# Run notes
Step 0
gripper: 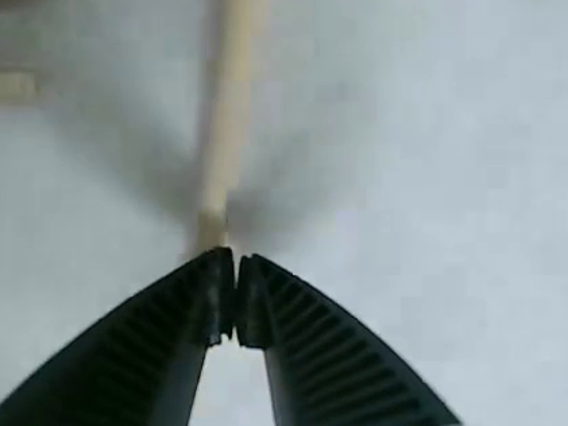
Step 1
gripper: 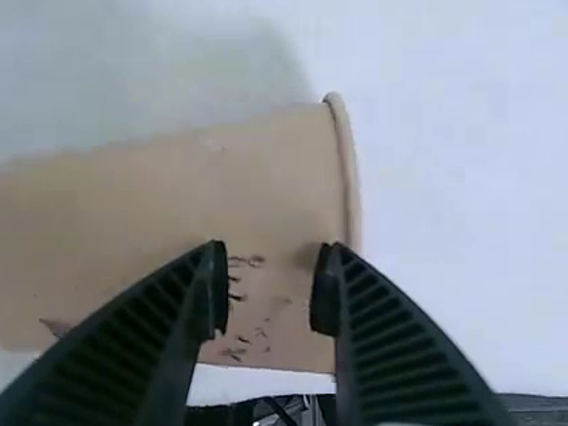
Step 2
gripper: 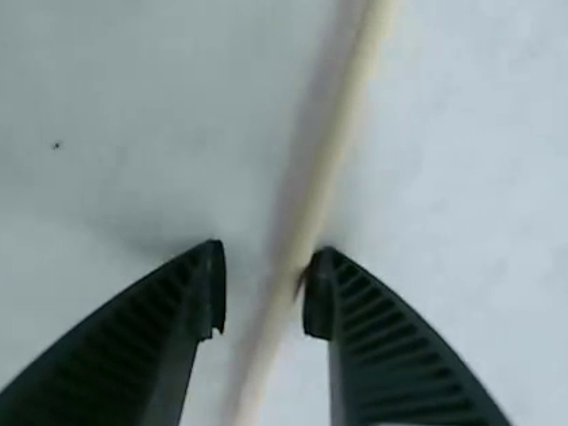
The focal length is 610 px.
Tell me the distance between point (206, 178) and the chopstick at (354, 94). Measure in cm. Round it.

4 centimeters

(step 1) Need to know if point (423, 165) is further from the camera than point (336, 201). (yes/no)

yes

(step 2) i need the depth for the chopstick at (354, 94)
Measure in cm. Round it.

12 centimeters

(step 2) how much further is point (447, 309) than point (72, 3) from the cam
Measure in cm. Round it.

4 centimeters

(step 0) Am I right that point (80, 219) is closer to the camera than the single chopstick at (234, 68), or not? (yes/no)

no

